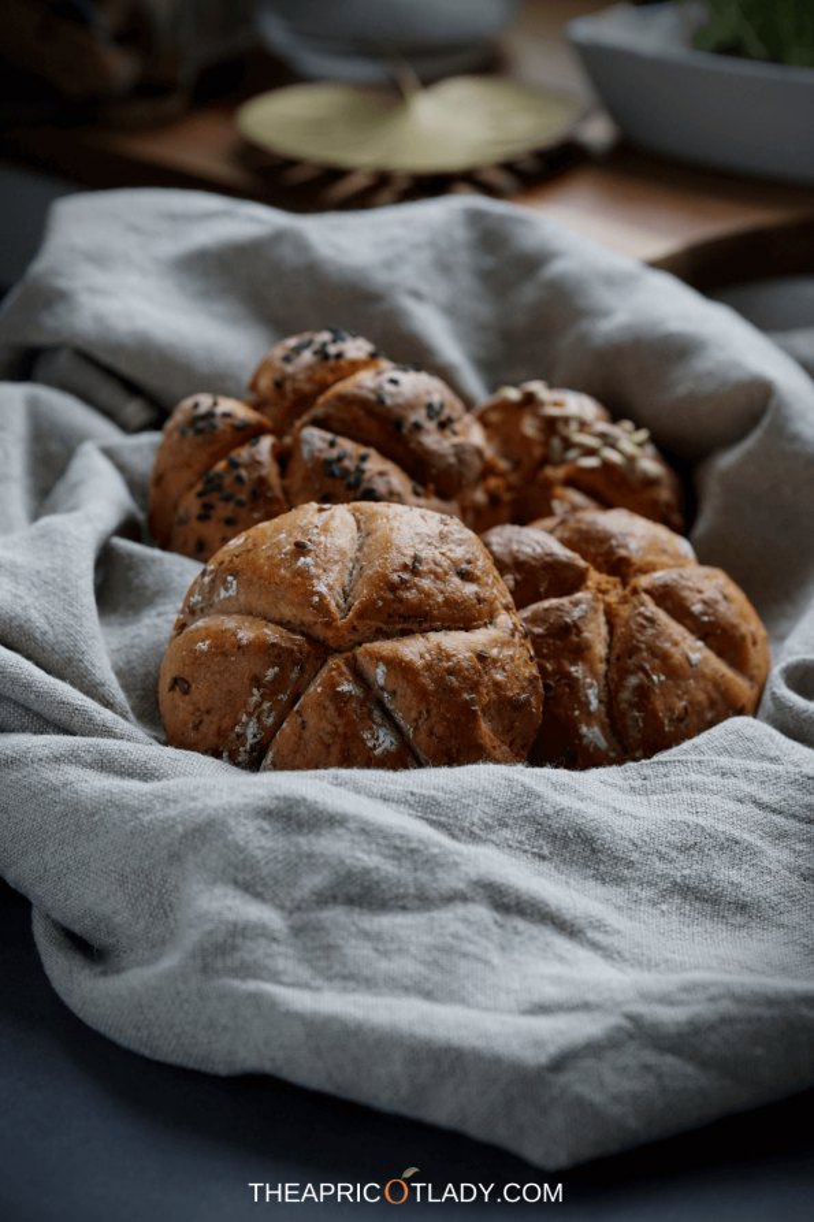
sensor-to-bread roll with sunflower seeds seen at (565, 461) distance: 57.1 cm
